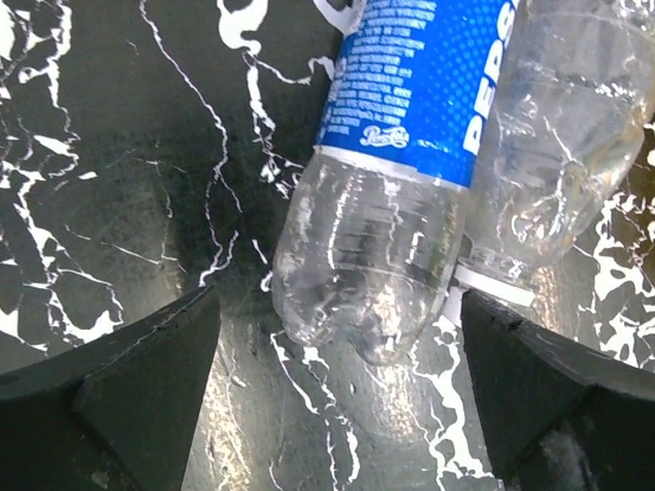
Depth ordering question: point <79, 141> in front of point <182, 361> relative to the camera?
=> Nope
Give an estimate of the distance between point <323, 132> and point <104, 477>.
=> Approximately 11.4 centimetres.
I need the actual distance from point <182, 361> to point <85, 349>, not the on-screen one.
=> Around 2.8 centimetres, point to point.
